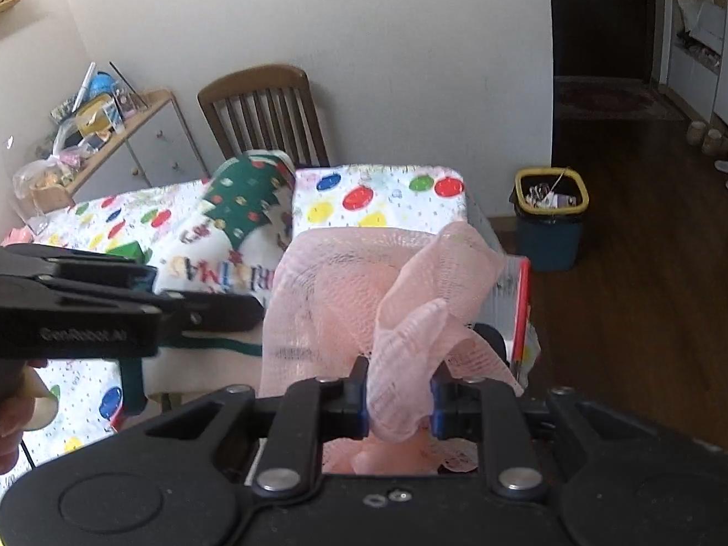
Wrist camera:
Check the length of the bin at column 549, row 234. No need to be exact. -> around 1 ft
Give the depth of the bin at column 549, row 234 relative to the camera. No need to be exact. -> Depth: 4 ft.
